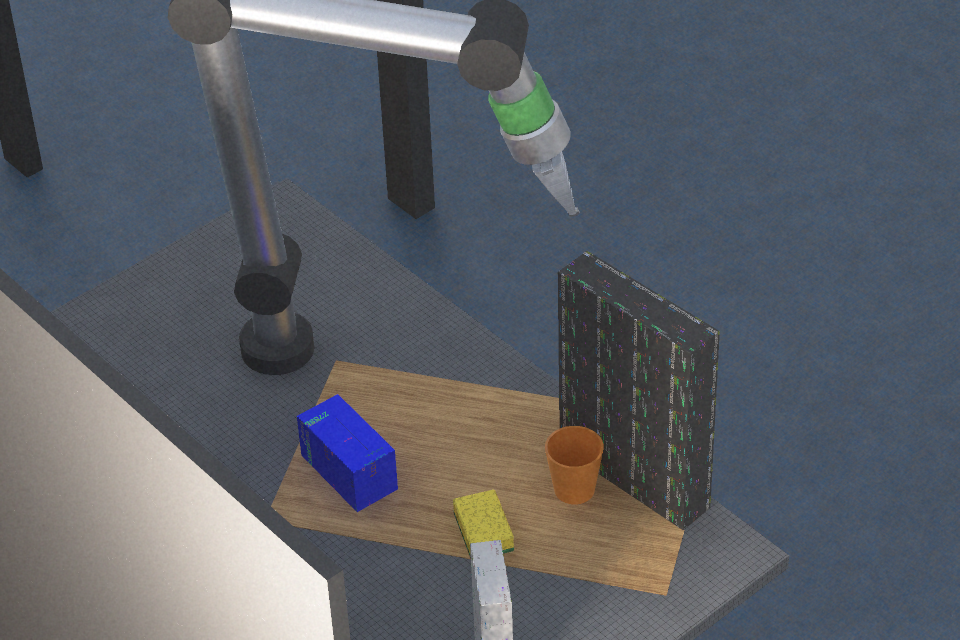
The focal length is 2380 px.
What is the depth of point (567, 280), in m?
2.929
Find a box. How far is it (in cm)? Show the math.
Location: (347, 452)
Edges: (307, 411), (388, 494)
Span in pixels = sqrt((388 - 307)^2 + (494 - 411)^2) = 116 px
Physical span ≈ 15.3 cm
Distance from the camera = focal length * physical span / span in pixels = 2380 * 15.3 / 116 = 313.9 cm
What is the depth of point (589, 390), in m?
3.023
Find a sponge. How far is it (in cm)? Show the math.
Location: (483, 520)
Edges: (461, 533), (505, 516)
Span in pixels = sqrt((505 - 461)^2 + (533 - 516)^2) = 47 px
Physical span ≈ 6.1 cm
Distance from the camera = focal length * physical span / span in pixels = 2380 * 6.1 / 47 = 308.9 cm
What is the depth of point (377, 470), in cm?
305.4
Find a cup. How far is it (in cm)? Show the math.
Location: (574, 462)
Edges: (574, 426), (574, 503)
Span in pixels = 503 - 426 = 77 px
Physical span ≈ 9.9 cm
Distance from the camera = focal length * physical span / span in pixels = 2380 * 9.9 / 77 = 306.0 cm
